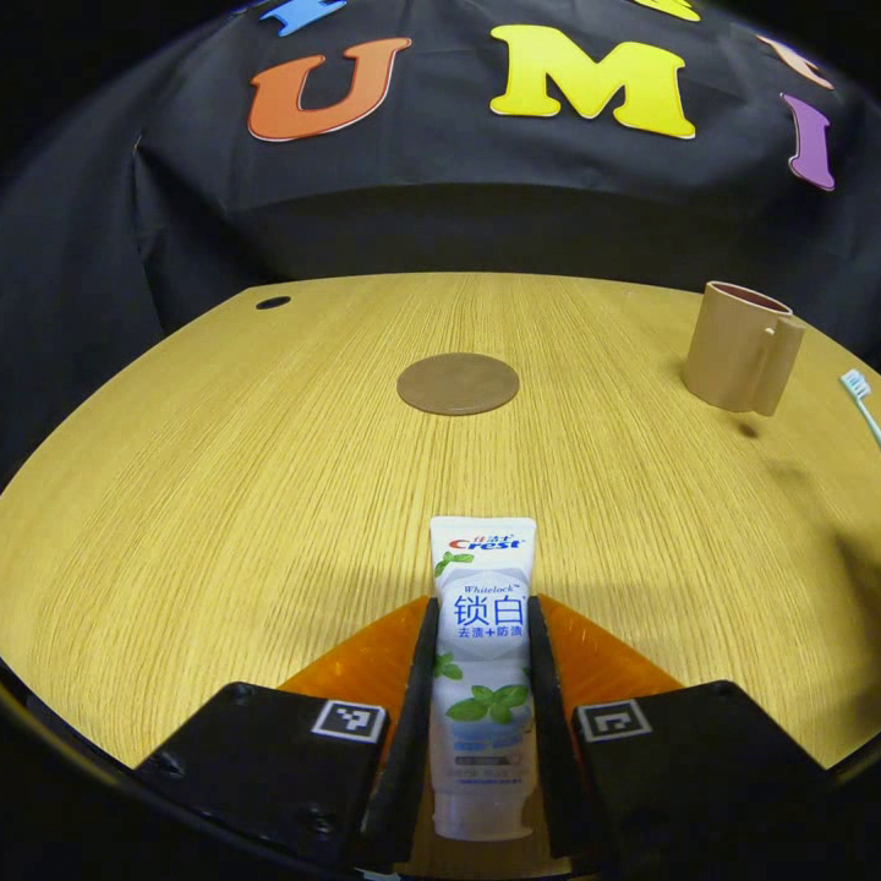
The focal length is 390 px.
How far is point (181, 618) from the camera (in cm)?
11.3
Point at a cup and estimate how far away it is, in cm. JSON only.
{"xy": [745, 340], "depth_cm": 20.9}
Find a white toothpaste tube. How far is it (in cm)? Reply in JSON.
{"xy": [485, 546], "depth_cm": 14.5}
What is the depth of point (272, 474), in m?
0.19
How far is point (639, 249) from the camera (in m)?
0.53
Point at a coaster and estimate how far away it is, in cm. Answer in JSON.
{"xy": [458, 383], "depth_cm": 26.5}
